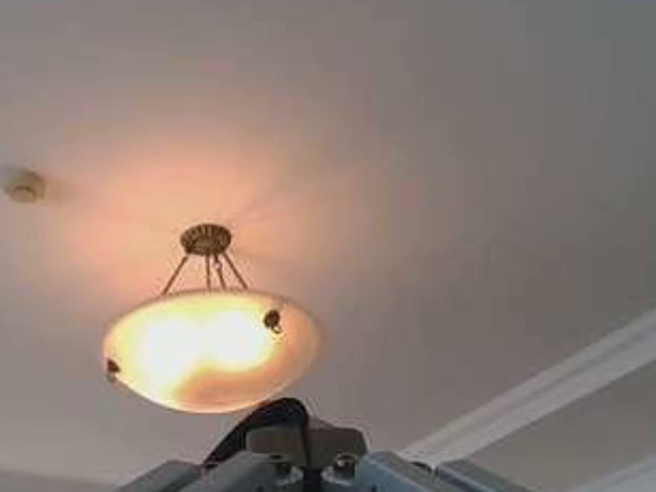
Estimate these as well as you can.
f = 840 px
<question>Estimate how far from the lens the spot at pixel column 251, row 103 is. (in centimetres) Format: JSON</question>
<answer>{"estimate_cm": 193.4}</answer>
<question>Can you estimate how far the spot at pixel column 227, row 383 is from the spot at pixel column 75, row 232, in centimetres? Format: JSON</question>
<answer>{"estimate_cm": 59.5}</answer>
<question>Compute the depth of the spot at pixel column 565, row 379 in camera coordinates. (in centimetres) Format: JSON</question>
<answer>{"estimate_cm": 332.9}</answer>
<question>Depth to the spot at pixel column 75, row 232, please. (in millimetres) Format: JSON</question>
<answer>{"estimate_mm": 2214}</answer>
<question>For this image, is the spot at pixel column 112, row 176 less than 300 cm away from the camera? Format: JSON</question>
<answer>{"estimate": true}</answer>
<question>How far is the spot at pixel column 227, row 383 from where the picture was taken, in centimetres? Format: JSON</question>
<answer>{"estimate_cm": 205.7}</answer>
